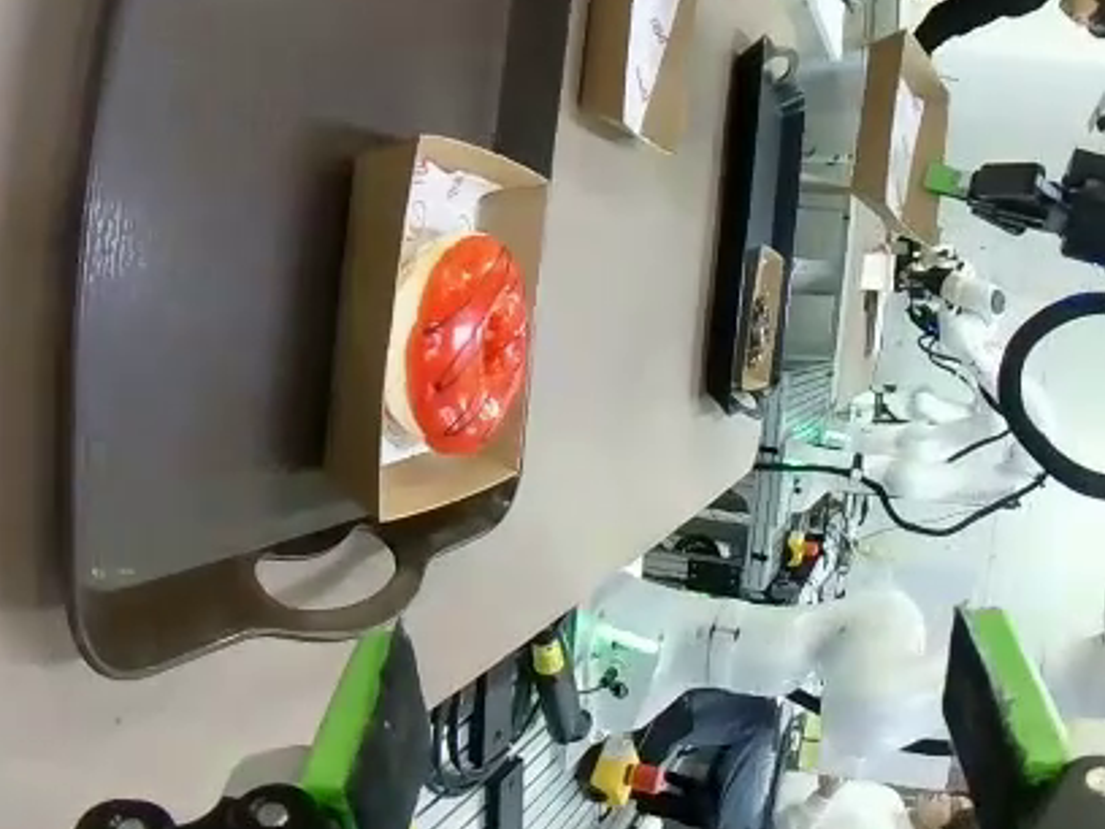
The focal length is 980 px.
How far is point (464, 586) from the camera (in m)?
0.497
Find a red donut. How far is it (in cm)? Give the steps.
Pixel: (456, 345)
Endpoints: (448, 454), (471, 233)
Apparent size = √((471 - 448)² + (454 - 233)²) = 222 px
Real size ≈ 9.3 cm
Distance = focal length × real size / apparent size = 980 × 9.3 / 222 = 41.1 cm
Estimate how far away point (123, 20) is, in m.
0.242
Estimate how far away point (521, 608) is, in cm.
57.1
